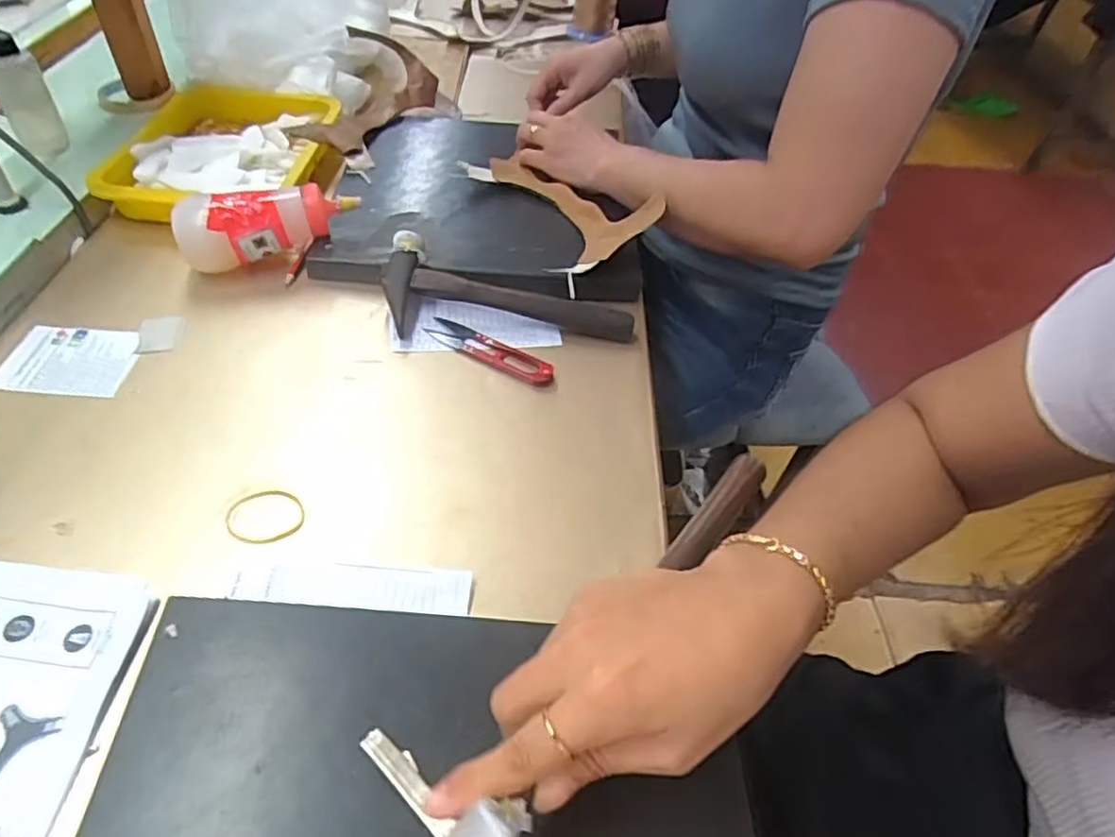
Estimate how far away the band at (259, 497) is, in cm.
43.3
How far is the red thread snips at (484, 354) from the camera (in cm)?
54.4
